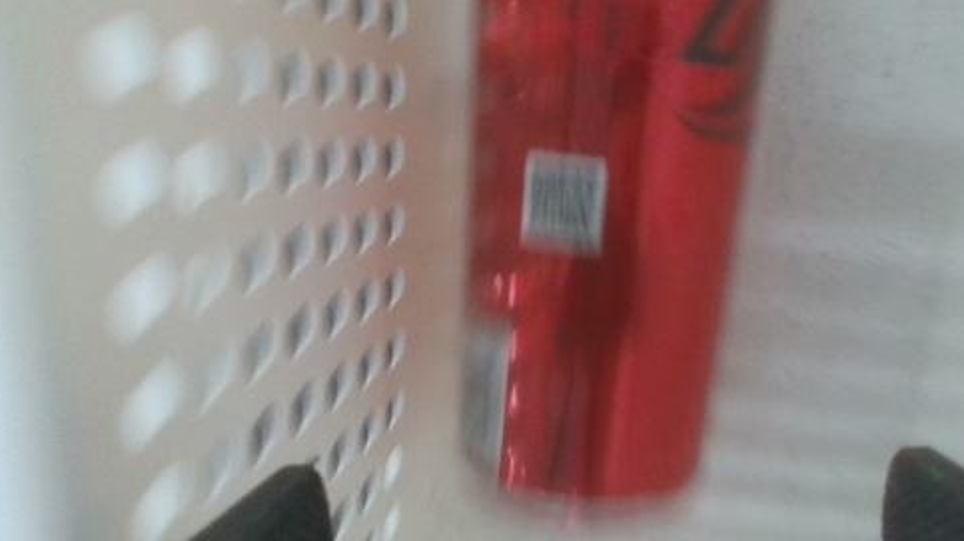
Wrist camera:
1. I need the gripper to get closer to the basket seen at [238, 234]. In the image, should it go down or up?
Up
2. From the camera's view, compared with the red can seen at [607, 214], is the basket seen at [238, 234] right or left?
Left
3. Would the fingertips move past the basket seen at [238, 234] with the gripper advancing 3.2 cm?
No
